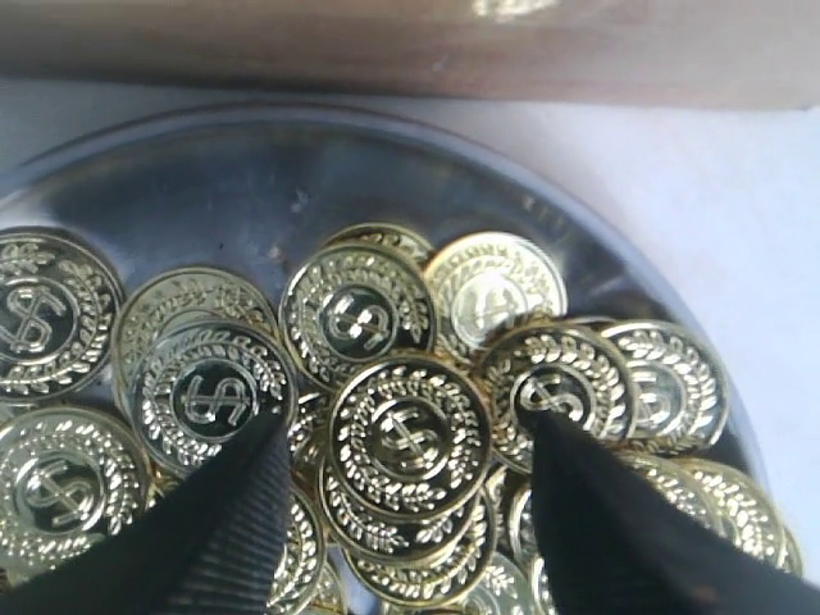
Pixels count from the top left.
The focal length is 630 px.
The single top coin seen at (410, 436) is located 0.2 inches from the end effector's fingertips.
